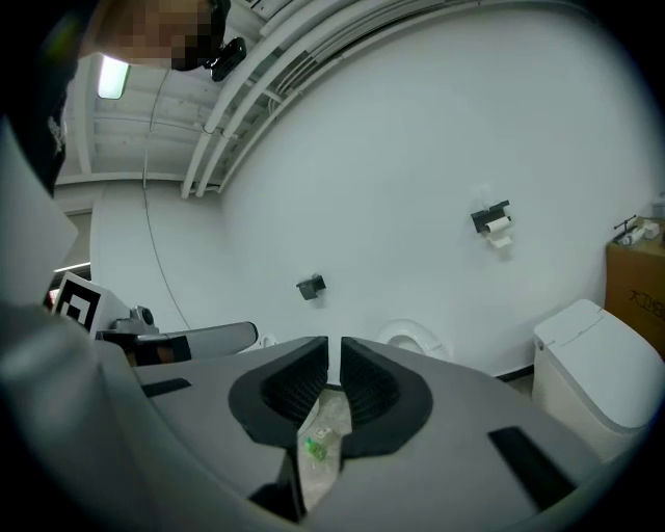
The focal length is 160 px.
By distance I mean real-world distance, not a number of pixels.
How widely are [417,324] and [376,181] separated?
29.01 inches

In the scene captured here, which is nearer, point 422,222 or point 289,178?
point 422,222

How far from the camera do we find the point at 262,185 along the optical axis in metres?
1.281

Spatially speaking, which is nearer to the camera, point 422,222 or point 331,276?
point 422,222

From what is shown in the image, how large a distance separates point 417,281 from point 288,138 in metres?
1.386

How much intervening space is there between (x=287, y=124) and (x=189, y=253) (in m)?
1.586

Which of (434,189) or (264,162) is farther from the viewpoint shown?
(264,162)

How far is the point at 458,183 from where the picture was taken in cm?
59.1

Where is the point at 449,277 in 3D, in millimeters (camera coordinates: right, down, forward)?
(585, 90, 686)

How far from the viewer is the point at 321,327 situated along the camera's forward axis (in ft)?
3.864

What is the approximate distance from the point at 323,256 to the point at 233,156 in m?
1.752

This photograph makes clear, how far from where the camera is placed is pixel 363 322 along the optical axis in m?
0.982

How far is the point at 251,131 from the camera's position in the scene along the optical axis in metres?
1.289

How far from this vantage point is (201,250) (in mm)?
1439

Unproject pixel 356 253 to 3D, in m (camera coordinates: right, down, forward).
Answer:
(0.141, -0.043, 0.930)

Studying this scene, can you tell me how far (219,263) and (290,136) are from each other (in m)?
1.496

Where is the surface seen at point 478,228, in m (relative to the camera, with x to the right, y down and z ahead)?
(0.675, -0.150, 0.570)

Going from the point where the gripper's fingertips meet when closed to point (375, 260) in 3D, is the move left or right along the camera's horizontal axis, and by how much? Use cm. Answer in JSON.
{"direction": "right", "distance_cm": 24.8}

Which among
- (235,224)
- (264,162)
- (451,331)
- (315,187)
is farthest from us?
(235,224)

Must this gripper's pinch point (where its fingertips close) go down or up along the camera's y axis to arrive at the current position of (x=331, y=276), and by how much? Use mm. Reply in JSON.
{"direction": "down", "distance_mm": 59}

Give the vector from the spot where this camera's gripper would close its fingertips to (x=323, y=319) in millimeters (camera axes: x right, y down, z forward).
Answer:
(-67, 399, 1047)

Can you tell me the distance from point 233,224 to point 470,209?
6.921 ft

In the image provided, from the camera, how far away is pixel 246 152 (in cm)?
135.5

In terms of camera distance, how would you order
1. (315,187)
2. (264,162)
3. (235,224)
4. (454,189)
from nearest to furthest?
1. (454,189)
2. (315,187)
3. (264,162)
4. (235,224)

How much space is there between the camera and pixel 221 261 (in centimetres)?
159.9

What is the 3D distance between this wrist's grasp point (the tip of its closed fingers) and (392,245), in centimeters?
79.2

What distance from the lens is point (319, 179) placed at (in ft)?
3.208
